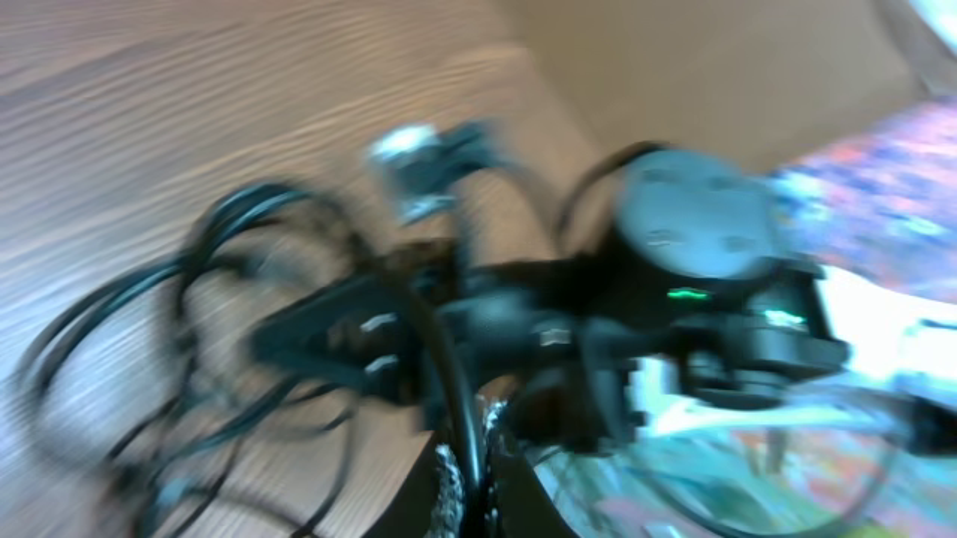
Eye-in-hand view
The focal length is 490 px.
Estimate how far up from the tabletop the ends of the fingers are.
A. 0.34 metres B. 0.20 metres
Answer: A. 0.34 metres
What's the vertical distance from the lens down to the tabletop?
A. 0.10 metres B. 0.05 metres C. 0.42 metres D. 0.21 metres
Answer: C. 0.42 metres
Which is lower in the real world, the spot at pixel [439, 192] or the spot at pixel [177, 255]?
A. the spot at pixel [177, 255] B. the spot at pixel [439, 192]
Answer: A. the spot at pixel [177, 255]
